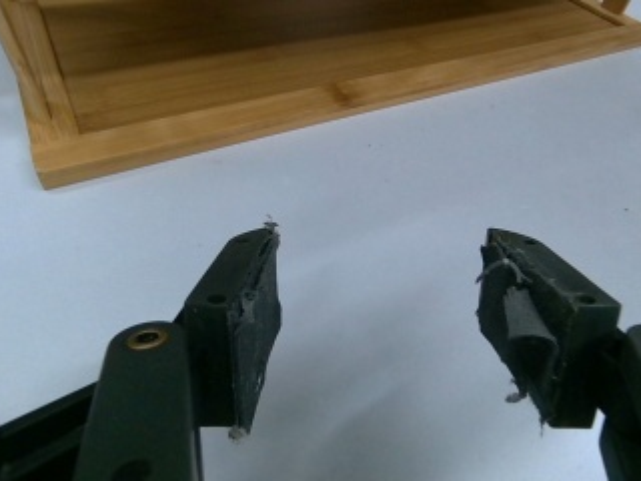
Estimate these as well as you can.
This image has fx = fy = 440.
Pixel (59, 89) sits 22.8 cm from the camera.
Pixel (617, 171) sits 23.8 cm from the camera.
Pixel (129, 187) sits 20.0 cm from the camera.
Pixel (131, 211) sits 19.1 cm from the camera.
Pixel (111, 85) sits 23.9 cm from the camera.
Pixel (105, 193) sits 19.7 cm from the camera.
